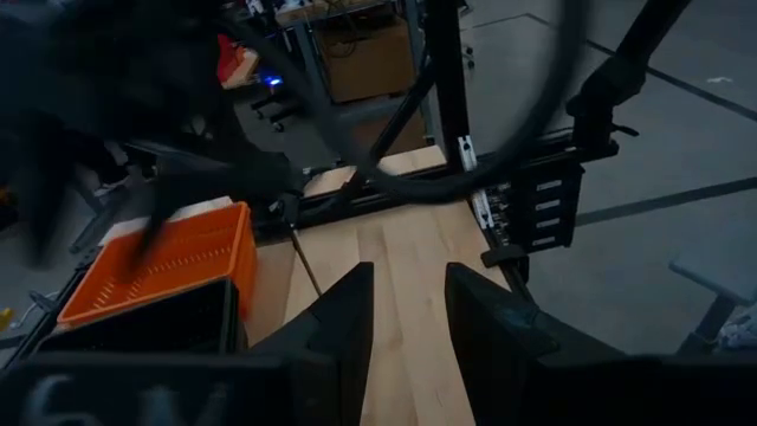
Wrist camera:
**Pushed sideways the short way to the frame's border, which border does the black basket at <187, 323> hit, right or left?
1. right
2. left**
2

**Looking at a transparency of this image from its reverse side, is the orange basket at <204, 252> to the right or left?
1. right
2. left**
1

